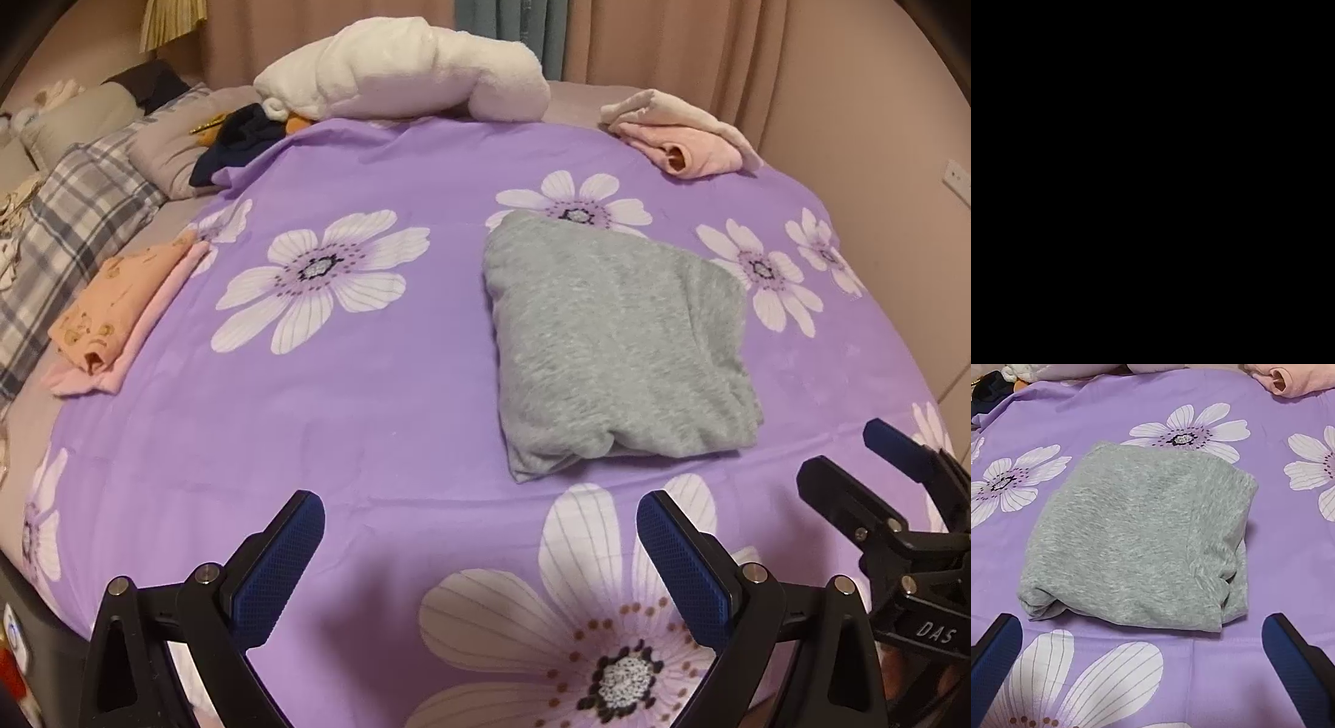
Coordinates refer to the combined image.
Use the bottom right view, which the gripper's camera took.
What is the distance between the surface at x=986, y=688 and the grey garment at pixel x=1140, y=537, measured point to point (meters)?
~0.199 meters.
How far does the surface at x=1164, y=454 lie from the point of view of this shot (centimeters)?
~30.9 centimeters.
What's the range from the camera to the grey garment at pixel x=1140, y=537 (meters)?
~0.262 meters.
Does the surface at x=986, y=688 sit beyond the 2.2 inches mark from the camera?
Yes.
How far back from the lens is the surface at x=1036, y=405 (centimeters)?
~62.5 centimeters.
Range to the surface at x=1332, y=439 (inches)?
~16.3 inches.
